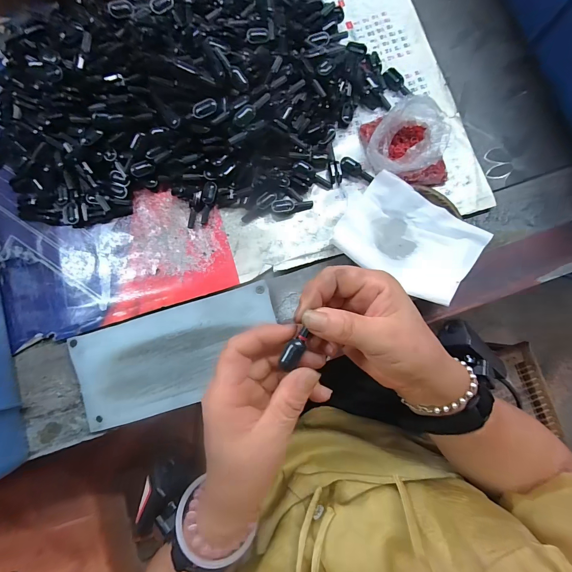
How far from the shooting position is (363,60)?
0.340 m

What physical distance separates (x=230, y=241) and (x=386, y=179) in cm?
16.5

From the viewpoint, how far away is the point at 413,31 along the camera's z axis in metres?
0.346

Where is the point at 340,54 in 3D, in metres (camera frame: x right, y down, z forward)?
(0.056, -0.239, 0.316)

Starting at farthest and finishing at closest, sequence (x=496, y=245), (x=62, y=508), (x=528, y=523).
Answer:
1. (x=62, y=508)
2. (x=496, y=245)
3. (x=528, y=523)

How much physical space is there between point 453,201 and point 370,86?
150 millimetres

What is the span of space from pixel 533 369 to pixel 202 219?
71.3cm

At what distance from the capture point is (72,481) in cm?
48.2

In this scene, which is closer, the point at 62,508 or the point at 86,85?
the point at 86,85

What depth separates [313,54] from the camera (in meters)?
0.309

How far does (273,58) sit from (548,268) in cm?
34.9

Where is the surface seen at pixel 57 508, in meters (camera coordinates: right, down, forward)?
(-0.335, 0.327, 0.450)

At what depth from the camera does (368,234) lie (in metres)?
0.306

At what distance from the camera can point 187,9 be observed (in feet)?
1.001

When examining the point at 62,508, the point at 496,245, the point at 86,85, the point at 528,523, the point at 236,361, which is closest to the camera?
the point at 236,361

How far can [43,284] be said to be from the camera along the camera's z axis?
0.312 meters

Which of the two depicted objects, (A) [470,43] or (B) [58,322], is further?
(A) [470,43]

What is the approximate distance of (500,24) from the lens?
13.60 inches

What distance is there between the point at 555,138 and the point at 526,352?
1.541ft

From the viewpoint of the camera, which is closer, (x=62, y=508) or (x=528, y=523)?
(x=528, y=523)

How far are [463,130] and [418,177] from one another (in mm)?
84

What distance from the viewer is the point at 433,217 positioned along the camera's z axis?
301mm

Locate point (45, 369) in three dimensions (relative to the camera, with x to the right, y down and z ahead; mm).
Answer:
(-239, 83, 304)
